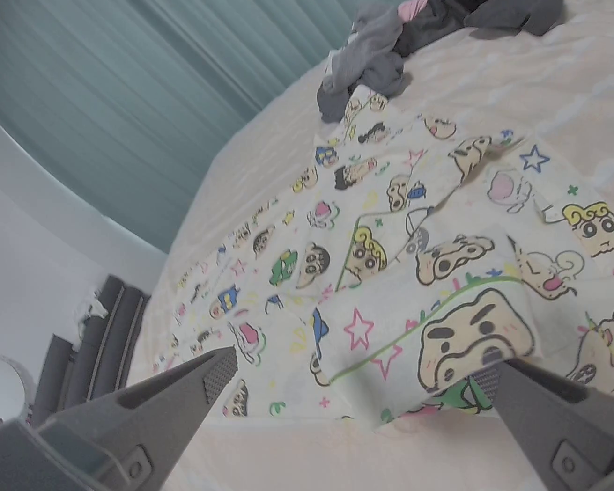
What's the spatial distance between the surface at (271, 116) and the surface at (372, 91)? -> roughly 67.9 centimetres
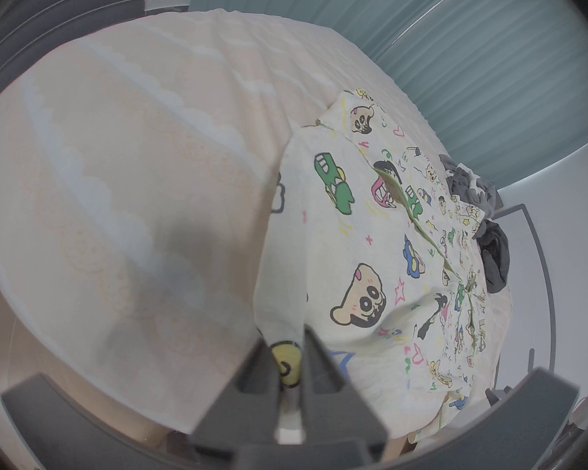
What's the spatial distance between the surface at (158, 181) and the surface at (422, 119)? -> roughly 118.6 centimetres
